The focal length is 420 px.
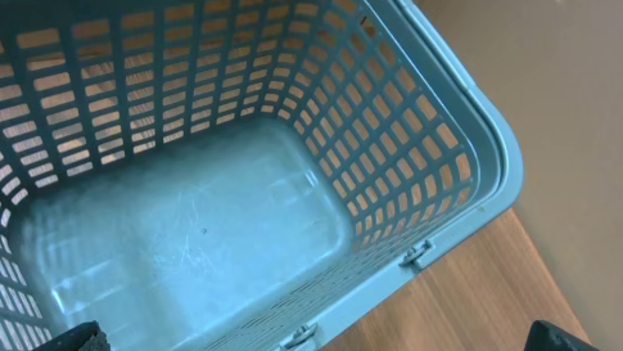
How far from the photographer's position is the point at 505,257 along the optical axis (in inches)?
27.00

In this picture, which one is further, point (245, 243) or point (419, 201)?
point (245, 243)

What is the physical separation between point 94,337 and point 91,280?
391mm

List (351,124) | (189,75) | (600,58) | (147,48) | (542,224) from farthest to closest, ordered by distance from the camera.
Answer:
(542,224) → (600,58) → (351,124) → (189,75) → (147,48)

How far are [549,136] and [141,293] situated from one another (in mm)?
638

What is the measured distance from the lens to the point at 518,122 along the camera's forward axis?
709 millimetres

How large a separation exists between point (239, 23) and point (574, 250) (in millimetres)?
633

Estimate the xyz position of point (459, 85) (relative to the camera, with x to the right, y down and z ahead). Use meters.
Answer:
(0.135, -0.082, 0.382)

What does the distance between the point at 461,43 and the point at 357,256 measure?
51.1cm

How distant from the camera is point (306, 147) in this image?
22.80 inches

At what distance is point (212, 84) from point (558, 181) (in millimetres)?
564

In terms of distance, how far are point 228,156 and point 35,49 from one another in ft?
0.865

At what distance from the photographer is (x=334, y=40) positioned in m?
0.470

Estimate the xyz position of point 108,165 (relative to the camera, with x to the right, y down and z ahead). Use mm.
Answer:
(-229, -11, 472)

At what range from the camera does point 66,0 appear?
0.955 feet

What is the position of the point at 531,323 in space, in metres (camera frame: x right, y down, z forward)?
(0.350, 0.235, 0.643)

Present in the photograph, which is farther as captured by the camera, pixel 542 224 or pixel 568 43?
pixel 542 224

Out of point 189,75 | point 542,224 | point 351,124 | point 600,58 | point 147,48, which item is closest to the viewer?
point 147,48

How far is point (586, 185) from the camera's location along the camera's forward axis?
0.636m

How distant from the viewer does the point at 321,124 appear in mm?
543

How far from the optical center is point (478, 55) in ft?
2.440

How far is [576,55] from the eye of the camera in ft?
1.988

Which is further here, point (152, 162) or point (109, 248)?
point (152, 162)
